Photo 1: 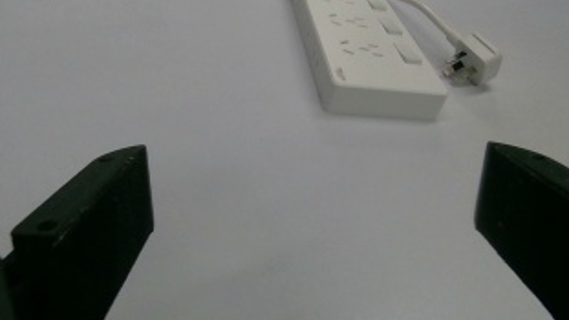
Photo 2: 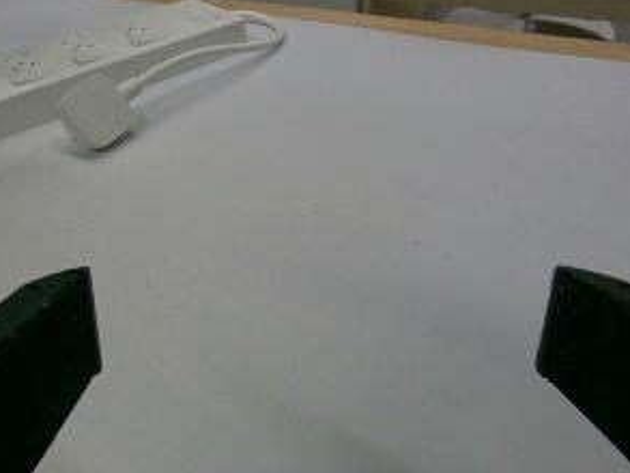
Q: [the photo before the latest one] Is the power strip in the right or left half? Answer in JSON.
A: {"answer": "right"}
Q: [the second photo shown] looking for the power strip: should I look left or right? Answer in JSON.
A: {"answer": "left"}
